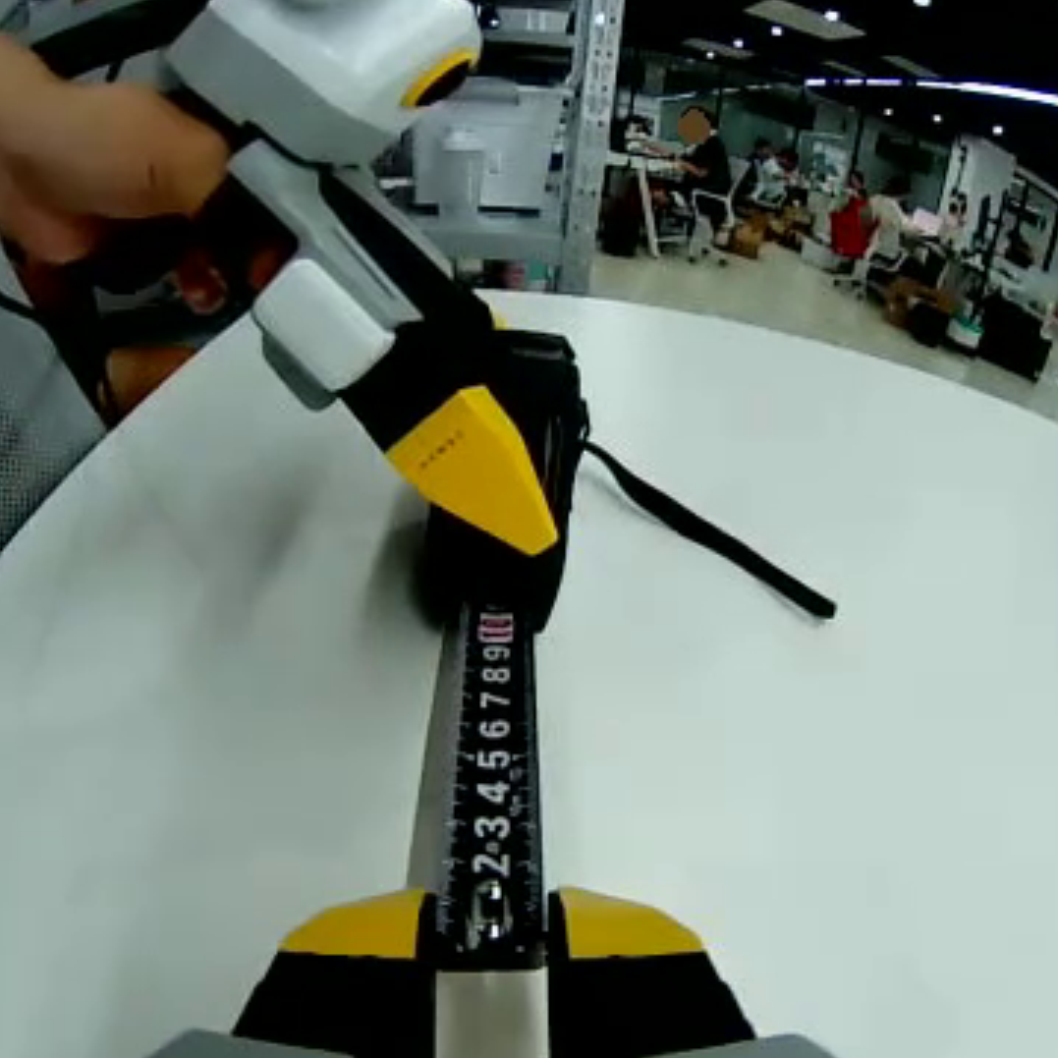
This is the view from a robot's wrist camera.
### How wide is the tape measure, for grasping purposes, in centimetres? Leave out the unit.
2.0

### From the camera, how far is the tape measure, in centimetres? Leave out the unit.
11.5

